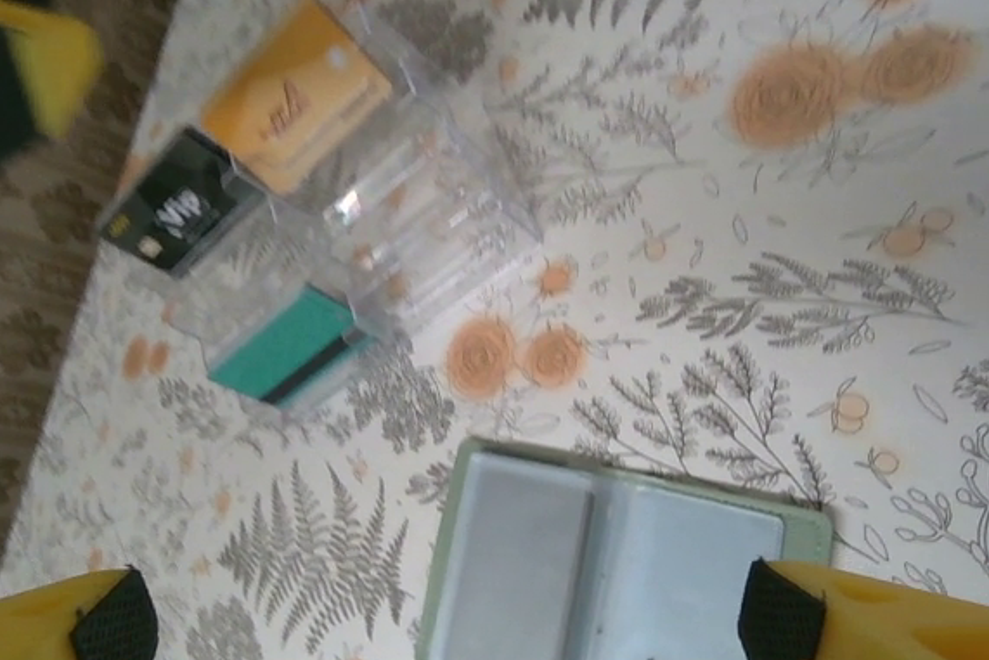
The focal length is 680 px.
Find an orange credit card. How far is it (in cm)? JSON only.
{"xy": [307, 87], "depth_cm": 32.1}
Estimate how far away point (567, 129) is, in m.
0.336
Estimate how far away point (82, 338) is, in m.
0.644
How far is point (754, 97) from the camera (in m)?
0.278
